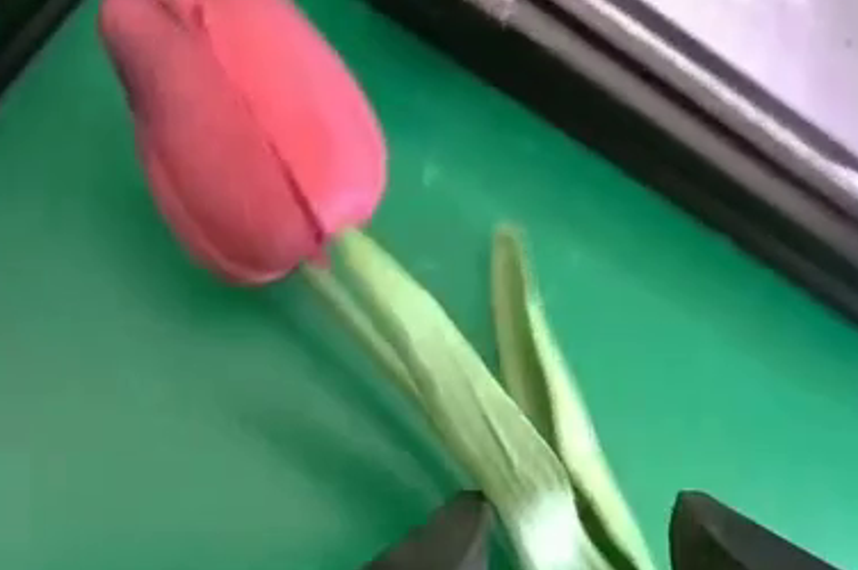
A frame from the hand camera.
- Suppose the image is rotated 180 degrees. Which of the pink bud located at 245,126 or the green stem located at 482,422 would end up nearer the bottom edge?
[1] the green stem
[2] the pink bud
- 2
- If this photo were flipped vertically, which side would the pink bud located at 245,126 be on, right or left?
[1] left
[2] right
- 1
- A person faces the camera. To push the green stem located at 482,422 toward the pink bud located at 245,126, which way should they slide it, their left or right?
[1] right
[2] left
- 1
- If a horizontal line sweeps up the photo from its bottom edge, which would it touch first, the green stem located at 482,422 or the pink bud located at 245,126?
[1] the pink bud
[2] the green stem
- 2
